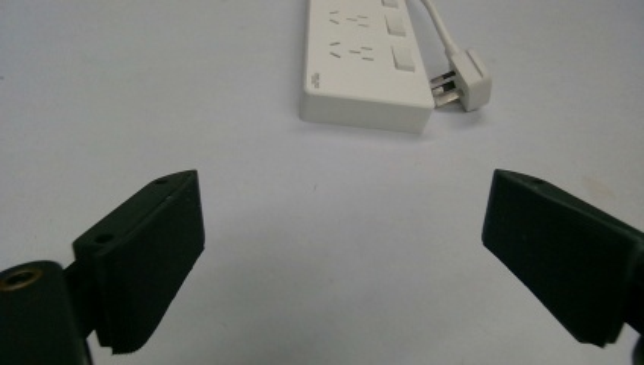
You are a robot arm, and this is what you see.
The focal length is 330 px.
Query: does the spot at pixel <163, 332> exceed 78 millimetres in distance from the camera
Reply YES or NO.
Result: YES
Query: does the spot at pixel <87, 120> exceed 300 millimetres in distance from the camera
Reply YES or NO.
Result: NO
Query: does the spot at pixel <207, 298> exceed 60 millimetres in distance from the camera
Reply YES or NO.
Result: YES
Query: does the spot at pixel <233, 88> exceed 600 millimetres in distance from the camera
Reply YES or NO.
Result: NO
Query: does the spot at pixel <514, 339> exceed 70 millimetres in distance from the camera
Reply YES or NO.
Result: YES
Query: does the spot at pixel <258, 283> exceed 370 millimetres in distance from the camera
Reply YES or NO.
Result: NO
